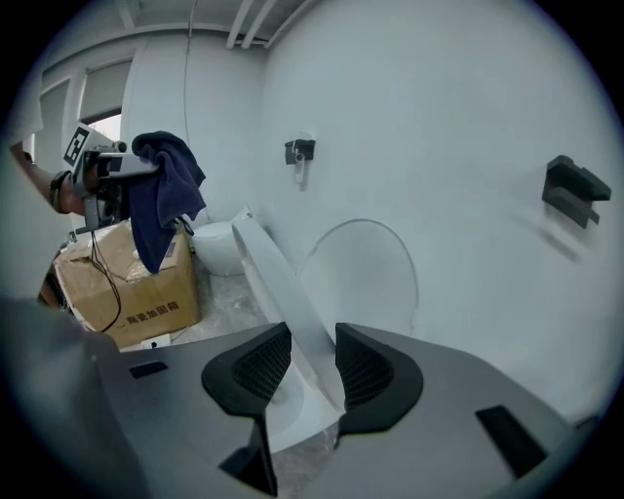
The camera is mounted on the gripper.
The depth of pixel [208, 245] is 1.01 m.
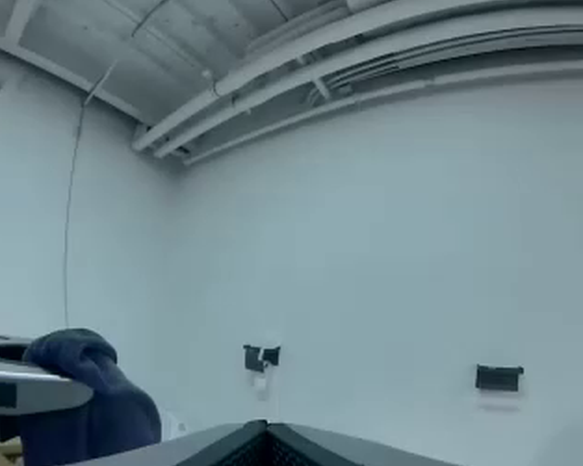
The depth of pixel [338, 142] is 1.64 m.
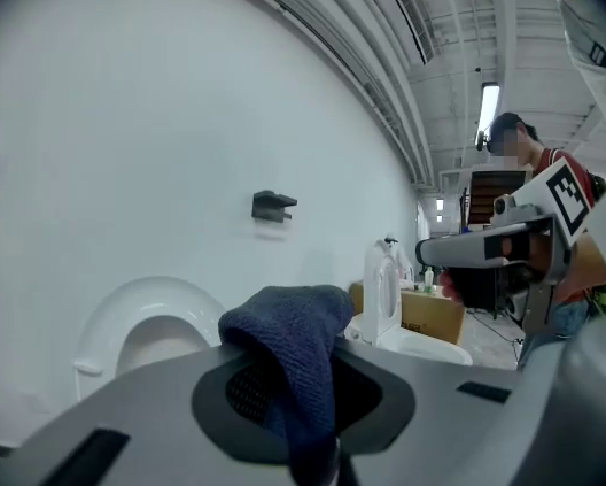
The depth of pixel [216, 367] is 0.06 m.
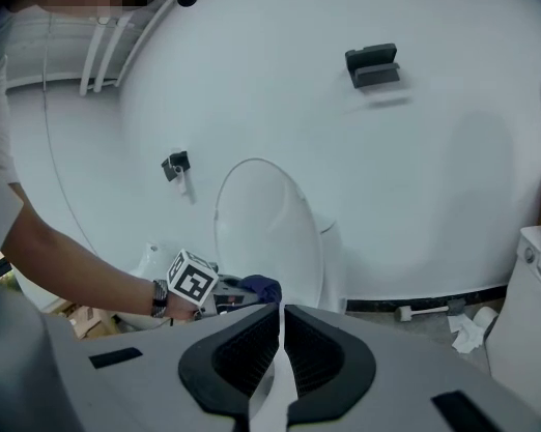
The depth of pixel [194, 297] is 0.24 m.
